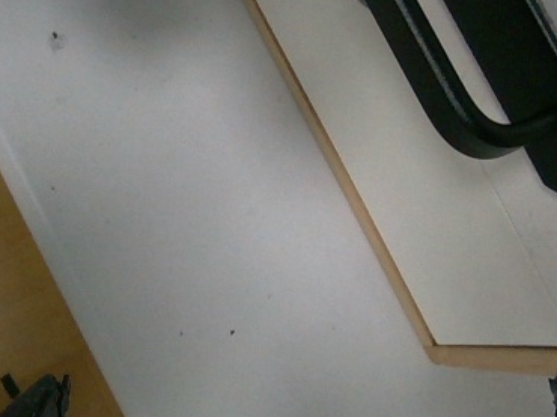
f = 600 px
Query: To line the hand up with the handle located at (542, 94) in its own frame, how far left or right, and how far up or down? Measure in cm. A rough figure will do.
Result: Right: 8 centimetres / up: 2 centimetres.
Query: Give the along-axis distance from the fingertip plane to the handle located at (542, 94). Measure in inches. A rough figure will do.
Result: 4 inches.
